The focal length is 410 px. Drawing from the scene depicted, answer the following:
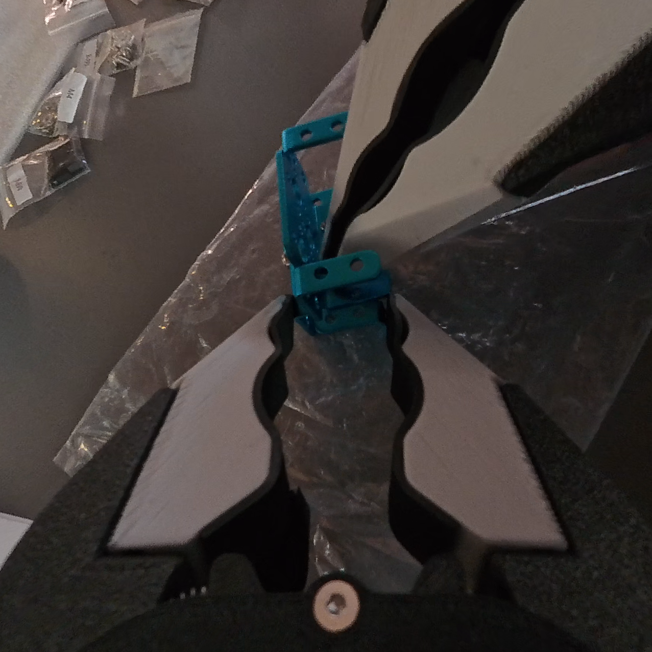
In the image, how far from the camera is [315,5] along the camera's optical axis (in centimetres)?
23.6

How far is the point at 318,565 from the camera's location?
14.0 cm

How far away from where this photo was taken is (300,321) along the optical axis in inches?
6.08

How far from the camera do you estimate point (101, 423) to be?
0.184m

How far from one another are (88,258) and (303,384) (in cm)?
13.9

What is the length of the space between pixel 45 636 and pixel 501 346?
0.467 feet

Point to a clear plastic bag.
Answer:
(569, 300)

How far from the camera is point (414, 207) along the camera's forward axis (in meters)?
0.103

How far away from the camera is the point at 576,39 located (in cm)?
7.5

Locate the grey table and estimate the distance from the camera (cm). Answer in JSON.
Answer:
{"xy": [170, 194], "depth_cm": 21.8}

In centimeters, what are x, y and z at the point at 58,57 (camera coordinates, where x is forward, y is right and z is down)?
(27.8, -17.1, -17.1)

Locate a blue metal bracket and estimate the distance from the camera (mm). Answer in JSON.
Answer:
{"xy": [332, 284], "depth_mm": 110}

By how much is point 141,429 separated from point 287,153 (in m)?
0.091

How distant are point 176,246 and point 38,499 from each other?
12.6 centimetres

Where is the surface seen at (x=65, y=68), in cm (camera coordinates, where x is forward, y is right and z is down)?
(28.1, -16.9, -16.6)

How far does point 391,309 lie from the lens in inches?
4.94

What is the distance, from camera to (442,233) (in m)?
0.107
